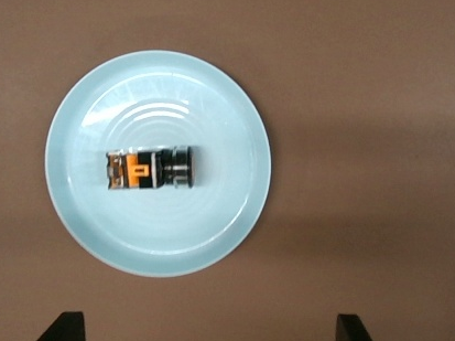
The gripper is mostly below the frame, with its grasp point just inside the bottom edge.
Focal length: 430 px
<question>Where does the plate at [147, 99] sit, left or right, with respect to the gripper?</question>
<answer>Left.</answer>
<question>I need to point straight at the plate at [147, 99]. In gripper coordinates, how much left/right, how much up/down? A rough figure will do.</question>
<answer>Left 7 cm; up 11 cm.</answer>
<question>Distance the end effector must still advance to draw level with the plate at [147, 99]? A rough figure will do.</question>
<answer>20 cm.</answer>
